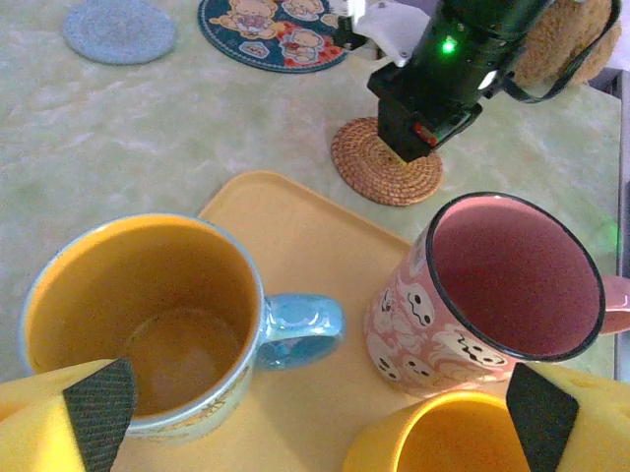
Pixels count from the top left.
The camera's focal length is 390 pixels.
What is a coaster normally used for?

It goes under a drink to protect the table from heat and moisture.

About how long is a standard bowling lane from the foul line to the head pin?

About 18.3 metres (60 feet)

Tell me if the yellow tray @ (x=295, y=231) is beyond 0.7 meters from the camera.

no

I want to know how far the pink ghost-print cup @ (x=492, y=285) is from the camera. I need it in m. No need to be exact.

0.23 meters

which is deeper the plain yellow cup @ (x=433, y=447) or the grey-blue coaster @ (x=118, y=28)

the grey-blue coaster

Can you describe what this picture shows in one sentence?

Three mugs sit close together on a light orange tray on a table, with round mats behind them and a black device with a green light above.

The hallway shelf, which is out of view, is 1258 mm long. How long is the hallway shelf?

1258 mm

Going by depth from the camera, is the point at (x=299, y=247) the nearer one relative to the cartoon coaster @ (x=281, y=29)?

yes

